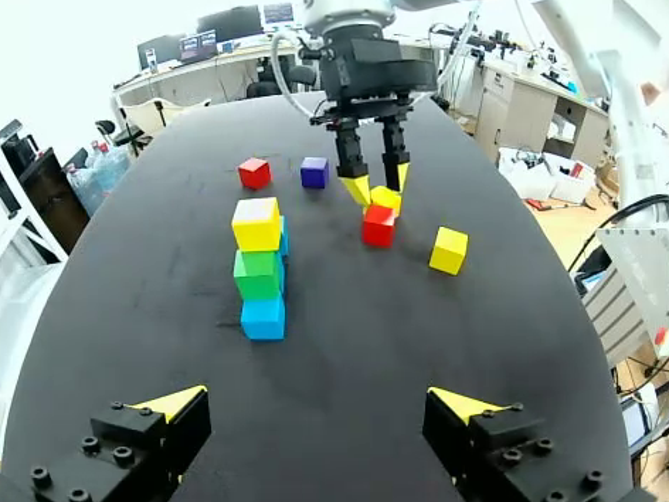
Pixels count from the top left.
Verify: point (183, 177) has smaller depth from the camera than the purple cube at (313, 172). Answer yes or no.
no

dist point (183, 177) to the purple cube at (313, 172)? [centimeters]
22.8 cm

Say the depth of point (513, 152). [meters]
1.701 m

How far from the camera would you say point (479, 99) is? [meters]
1.930 m

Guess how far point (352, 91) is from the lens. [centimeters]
25.6 cm

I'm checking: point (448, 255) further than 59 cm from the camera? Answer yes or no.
no

